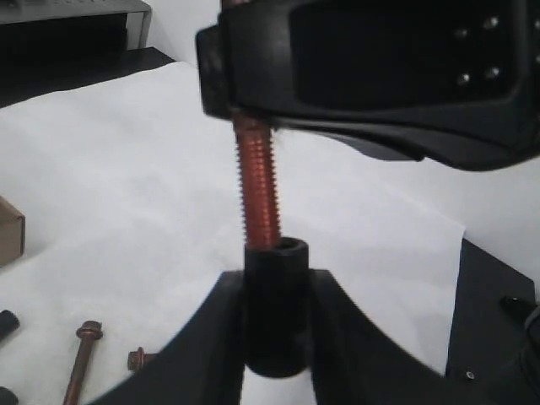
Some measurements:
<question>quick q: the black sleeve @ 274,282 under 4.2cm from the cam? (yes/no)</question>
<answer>no</answer>
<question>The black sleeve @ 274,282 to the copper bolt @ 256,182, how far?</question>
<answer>about 2.5cm</answer>
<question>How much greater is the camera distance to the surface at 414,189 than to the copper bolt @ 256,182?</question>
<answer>about 56.3cm</answer>
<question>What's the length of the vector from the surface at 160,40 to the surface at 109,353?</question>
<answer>about 60.5cm</answer>
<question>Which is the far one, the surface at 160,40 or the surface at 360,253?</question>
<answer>the surface at 160,40</answer>
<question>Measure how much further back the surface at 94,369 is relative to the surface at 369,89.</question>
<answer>about 22.1cm</answer>
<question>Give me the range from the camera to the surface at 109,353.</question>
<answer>about 32.9cm</answer>
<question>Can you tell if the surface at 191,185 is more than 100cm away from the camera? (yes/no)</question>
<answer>no</answer>
